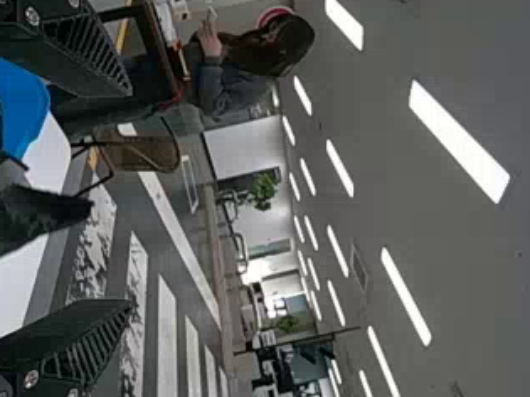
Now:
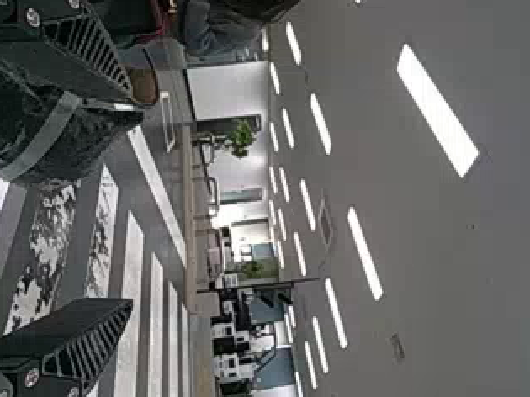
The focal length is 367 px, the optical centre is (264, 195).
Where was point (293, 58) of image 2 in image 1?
[304, 108]
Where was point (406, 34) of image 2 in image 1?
[413, 70]
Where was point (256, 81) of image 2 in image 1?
[271, 135]
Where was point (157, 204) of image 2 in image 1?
[186, 266]
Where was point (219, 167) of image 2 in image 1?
[244, 222]
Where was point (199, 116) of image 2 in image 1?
[219, 175]
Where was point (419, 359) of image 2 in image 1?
out of view
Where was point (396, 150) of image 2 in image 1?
[421, 184]
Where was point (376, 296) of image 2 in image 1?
[425, 342]
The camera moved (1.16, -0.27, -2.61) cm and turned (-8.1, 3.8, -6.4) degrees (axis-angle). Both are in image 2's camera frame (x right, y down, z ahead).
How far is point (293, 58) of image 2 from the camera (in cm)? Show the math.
Same point in image 1: (304, 108)
Lens distortion: small
Without the rotation = (304, 108) rotated by (8.1, -3.8, 6.4) degrees = (294, 56)
Disparity in y = 56 - 58 = -2 px, too small to triangulate
Depth: about 737.0 cm
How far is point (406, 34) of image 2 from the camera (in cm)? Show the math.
Same point in image 1: (413, 70)
Lens distortion: small
Without the rotation = (413, 70) rotated by (8.1, -3.8, 6.4) degrees = (409, 30)
Disparity in y = 30 - 34 = -4 px, too small to triangulate
Depth: about 317.5 cm
